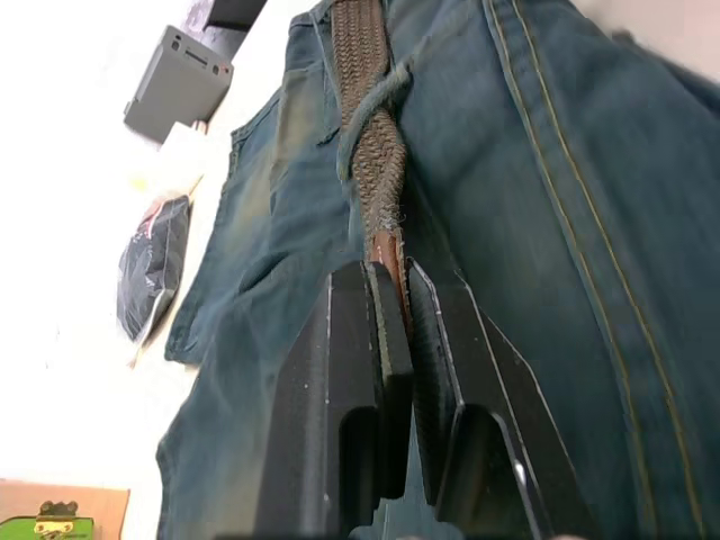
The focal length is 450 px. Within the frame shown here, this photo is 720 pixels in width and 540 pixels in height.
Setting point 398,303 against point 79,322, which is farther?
point 79,322

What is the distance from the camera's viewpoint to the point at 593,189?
11.4 cm

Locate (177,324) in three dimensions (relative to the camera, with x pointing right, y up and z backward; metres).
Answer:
(-0.162, -0.050, -0.399)

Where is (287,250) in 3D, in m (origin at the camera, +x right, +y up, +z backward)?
(-0.038, 0.010, -0.240)

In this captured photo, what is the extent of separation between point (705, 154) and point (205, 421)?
0.290 meters

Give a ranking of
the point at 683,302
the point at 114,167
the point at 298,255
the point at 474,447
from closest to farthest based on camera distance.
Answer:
1. the point at 474,447
2. the point at 683,302
3. the point at 298,255
4. the point at 114,167

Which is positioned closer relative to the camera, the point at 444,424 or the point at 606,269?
the point at 444,424

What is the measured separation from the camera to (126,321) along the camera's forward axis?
51.7 centimetres

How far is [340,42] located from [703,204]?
6.18 inches

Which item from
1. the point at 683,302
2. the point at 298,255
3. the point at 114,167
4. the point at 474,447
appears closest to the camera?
the point at 474,447

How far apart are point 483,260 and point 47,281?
62.1cm

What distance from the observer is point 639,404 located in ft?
0.302

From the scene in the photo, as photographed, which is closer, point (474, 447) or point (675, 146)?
point (474, 447)

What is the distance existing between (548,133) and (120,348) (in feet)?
1.968

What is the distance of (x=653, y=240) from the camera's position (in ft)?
0.338

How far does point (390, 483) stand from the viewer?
0.067m

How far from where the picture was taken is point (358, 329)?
6.8 cm

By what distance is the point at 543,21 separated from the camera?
0.141 meters

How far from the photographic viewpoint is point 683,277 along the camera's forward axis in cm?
9.6

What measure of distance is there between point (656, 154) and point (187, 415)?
30.8 cm

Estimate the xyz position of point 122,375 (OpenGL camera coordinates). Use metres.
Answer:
(-0.301, -0.136, -0.566)

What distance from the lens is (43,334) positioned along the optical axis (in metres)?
0.540

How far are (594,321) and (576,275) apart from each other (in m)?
0.025
